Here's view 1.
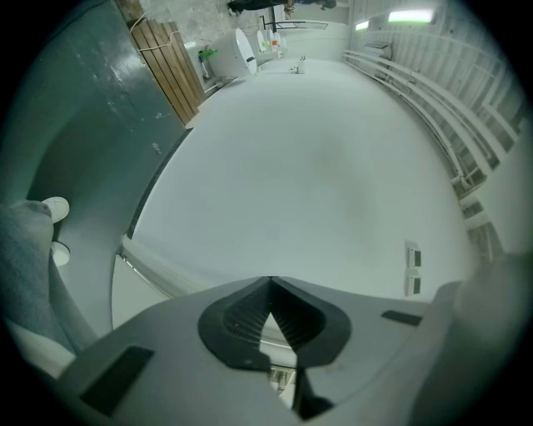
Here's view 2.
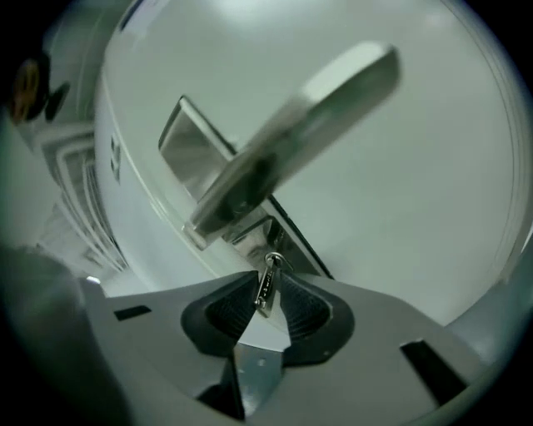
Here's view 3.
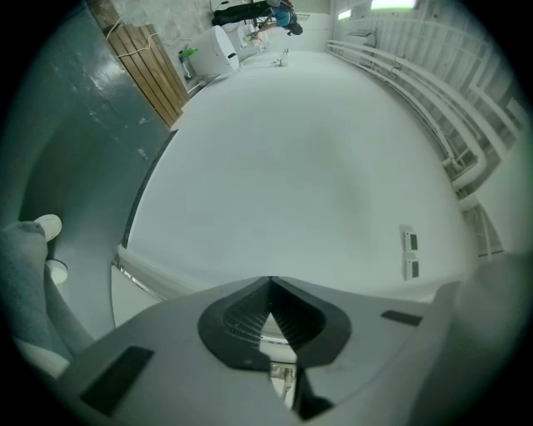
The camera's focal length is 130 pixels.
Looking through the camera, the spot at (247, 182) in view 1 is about fifty-eight centimetres away.
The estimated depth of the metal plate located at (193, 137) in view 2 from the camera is ten centimetres.
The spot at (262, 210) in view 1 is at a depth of fifty-two centimetres.
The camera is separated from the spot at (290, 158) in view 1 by sixty-one centimetres.
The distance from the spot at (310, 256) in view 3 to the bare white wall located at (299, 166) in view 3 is thirty-nine centimetres.
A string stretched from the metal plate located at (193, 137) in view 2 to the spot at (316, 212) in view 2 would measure thirteen centimetres.
